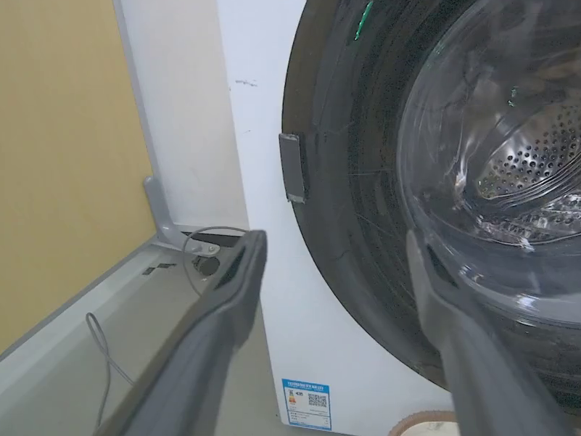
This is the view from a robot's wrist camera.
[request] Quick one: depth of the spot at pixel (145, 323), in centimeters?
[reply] 88.8
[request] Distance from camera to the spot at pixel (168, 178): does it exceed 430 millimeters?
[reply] yes
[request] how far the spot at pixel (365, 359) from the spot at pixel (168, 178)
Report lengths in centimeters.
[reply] 82.2
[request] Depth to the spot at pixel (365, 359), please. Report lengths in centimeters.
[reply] 44.5
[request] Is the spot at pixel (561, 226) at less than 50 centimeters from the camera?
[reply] yes
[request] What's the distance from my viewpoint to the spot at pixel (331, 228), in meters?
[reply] 0.338
